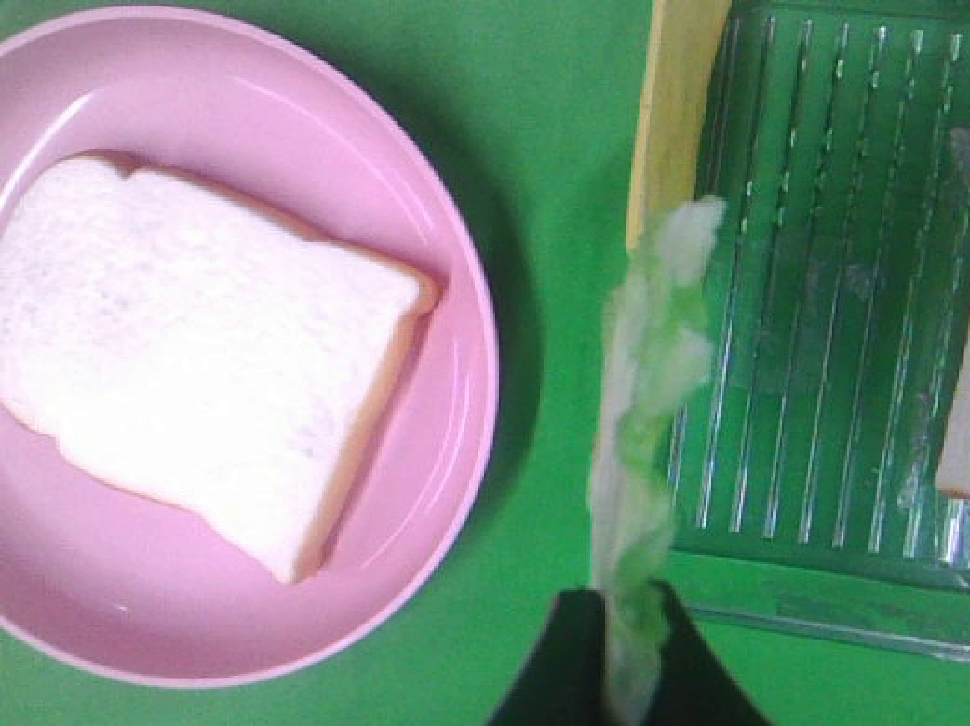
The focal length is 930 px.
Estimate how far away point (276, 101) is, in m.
0.294
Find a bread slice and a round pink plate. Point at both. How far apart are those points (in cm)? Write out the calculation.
Bread slice: pixel (205, 354), depth ≈ 28.9 cm
Round pink plate: pixel (118, 581), depth ≈ 32.0 cm
Offset across the image ≈ 8.6 cm
Depth offset = 32.0 - 28.9 = 3.1 cm
Total distance = √(offset across the image² + depth offset²) = √(8.6² + 3.1²) = 9.1 cm
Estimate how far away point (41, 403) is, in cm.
29.8
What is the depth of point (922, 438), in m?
0.291
